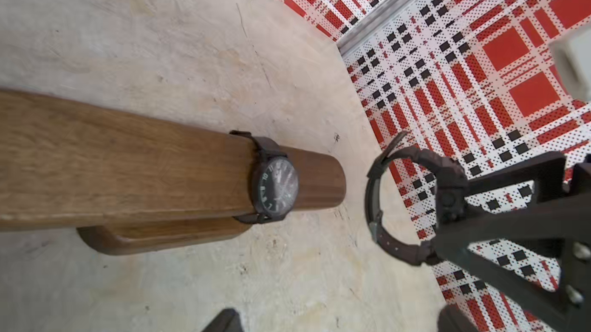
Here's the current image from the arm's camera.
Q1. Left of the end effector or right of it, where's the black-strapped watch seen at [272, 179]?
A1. Left

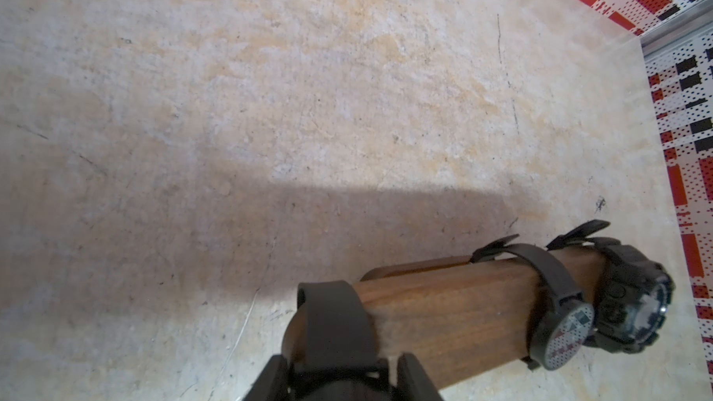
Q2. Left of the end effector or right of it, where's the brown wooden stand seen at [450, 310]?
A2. Right

